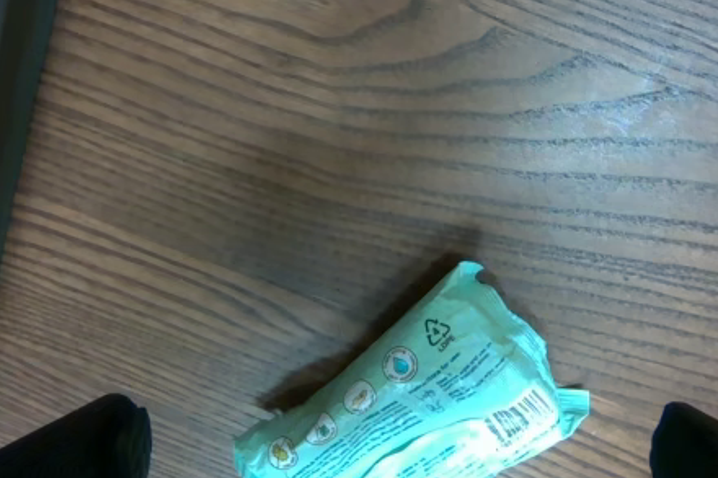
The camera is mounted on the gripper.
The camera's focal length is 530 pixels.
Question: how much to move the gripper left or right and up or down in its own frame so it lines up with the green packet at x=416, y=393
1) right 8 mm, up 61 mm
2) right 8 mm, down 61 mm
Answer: 2

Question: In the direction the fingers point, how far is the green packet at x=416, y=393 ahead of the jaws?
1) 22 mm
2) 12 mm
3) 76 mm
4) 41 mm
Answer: 3

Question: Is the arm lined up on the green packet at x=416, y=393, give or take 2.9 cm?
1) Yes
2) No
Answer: 2

